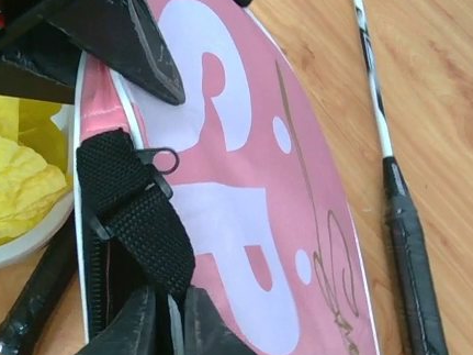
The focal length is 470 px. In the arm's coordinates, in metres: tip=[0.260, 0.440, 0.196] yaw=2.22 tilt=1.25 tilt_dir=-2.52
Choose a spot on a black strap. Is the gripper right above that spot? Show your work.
Black strap: at (131, 213)
Where the gripper would land: (150, 300)
Offset right in the picture ~ -0.007 m
Offset up in the picture ~ 0.020 m
Picture right, in the arm's axes = (cos(yaw), sin(yaw)) = (cos(2.22), sin(2.22)) = (-0.605, 0.797)
Picture up, in the arm's axes = (-sin(yaw), cos(yaw)) = (-0.797, -0.605)
Move = offset right * picture right + offset up * picture up = -0.007 * (-0.605, 0.797) + 0.020 * (-0.797, -0.605) = (-0.012, -0.018) m
Goal = tip + move = (0.260, 0.440) + (-0.012, -0.018) = (0.248, 0.422) m
Distance to move = sqrt((-0.012)**2 + (-0.018)**2) = 0.022 m
Lined up (within 0.02 m)? 0.022 >= 0.02, so no
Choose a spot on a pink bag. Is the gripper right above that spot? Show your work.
Pink bag: at (260, 204)
Where the gripper would land: (150, 300)
Offset right in the picture ~ 0.051 m
Offset up in the picture ~ 0.057 m
Picture right, in the arm's axes = (cos(yaw), sin(yaw)) = (cos(2.22), sin(2.22)) = (-0.605, 0.797)
Picture up, in the arm's axes = (-sin(yaw), cos(yaw)) = (-0.797, -0.605)
Move = offset right * picture right + offset up * picture up = 0.051 * (-0.605, 0.797) + 0.057 * (-0.797, -0.605) = (-0.076, 0.006) m
Goal = tip + move = (0.260, 0.440) + (-0.076, 0.006) = (0.184, 0.446) m
Distance to move = sqrt((-0.076)**2 + 0.006**2) = 0.076 m
Lined up (within 0.02 m)? 0.076 >= 0.02, so no
